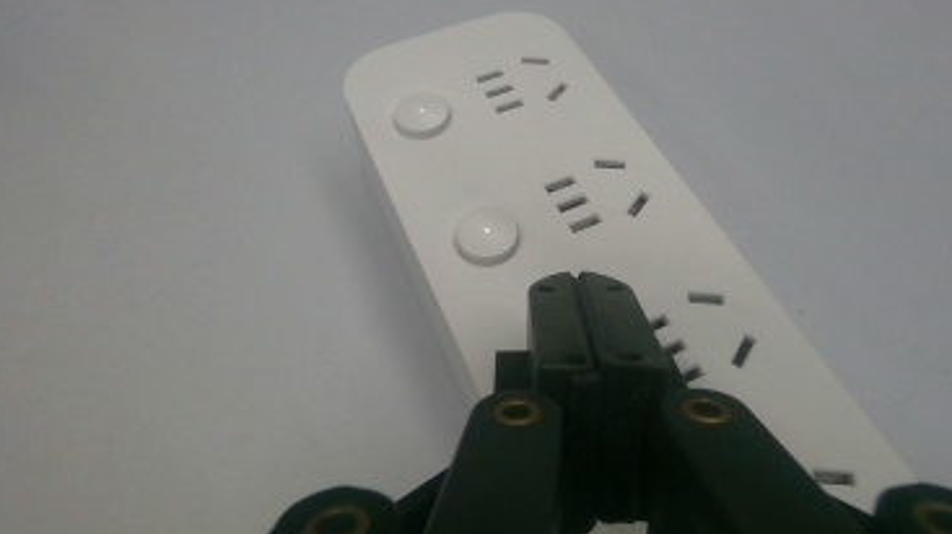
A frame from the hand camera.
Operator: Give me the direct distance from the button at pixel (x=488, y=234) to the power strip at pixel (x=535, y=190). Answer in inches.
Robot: Roughly 0.7 inches.
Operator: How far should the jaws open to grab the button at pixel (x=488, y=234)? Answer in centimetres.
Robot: Roughly 1.4 centimetres.
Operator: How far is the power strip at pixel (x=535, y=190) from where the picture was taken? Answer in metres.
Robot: Roughly 0.135 metres.
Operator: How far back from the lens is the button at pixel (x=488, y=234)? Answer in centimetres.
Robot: Roughly 12.7 centimetres.
